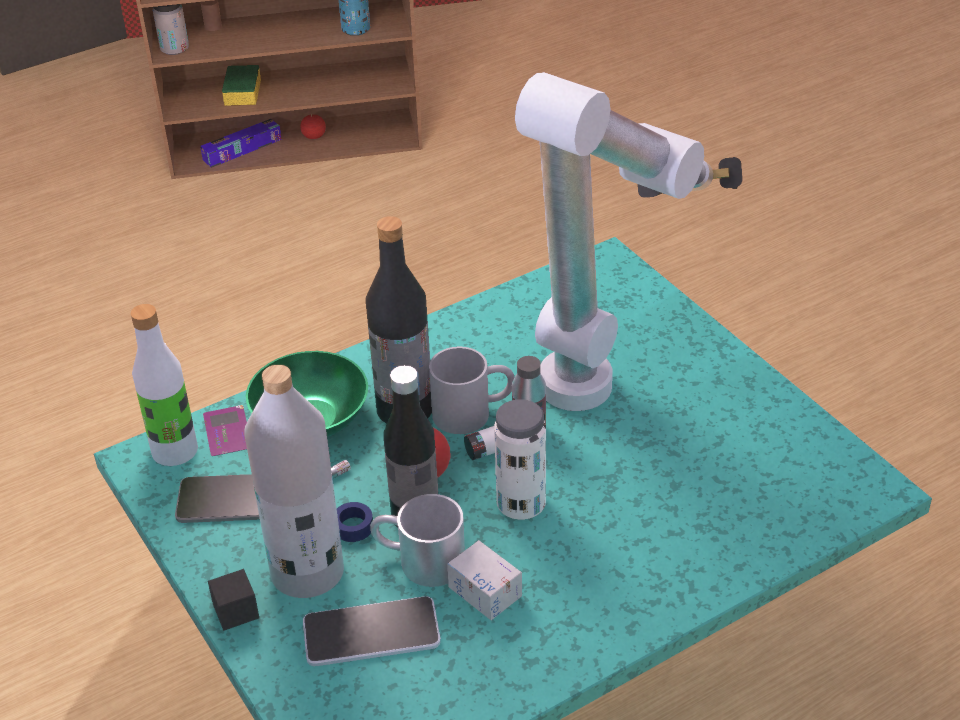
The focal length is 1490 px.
Q: Of the box @ (x=484, y=580) and the card @ (x=226, y=430), which has the smaller depth? Reply in plain English.
A: Comparing how far the box @ (x=484, y=580) and the card @ (x=226, y=430) are from the camera, the nearer is the box.
Q: The point at (x=927, y=701) further away than the bottle @ (x=397, y=321)?
A: yep
Q: Compare the depth of the point at (x=953, y=610) and the point at (x=950, y=220); which is closer to the camera? Reply in plain English.
A: Weighing the point at (x=953, y=610) against the point at (x=950, y=220) for camera distance, the nearer is the point at (x=953, y=610).
Q: Need depth of the point at (x=167, y=29) from the camera. Reply in plain English.
A: From where the picture was taken, the point at (x=167, y=29) is about 10.8 feet away.
